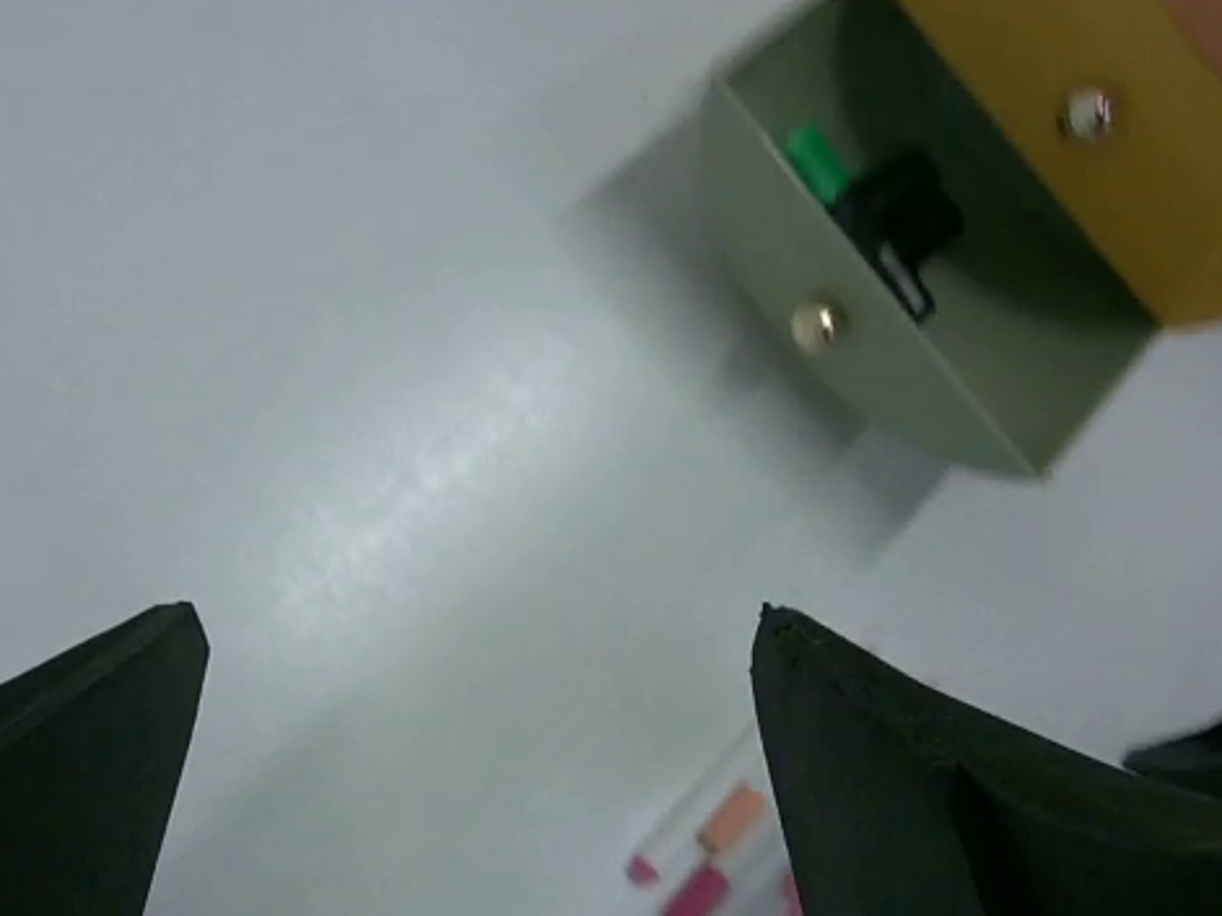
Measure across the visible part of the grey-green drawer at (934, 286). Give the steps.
Actual size ≈ 21.3 cm
Endpoints: (748, 56), (1063, 446)
Size in the image = √((1063 − 748)² + (446 − 56)²) = 501 px
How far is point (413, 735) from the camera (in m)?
0.412
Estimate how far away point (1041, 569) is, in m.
0.522
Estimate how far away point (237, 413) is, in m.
0.411
